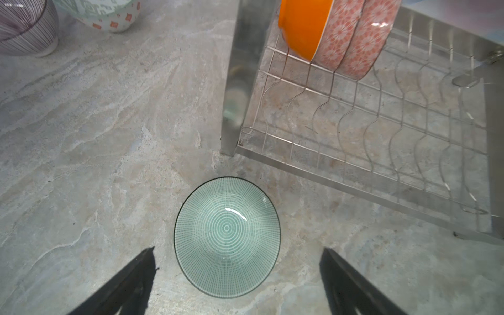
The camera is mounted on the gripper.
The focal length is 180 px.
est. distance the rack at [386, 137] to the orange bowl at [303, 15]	0.233 m
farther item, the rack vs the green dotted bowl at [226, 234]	the rack
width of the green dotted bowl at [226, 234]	0.116 m
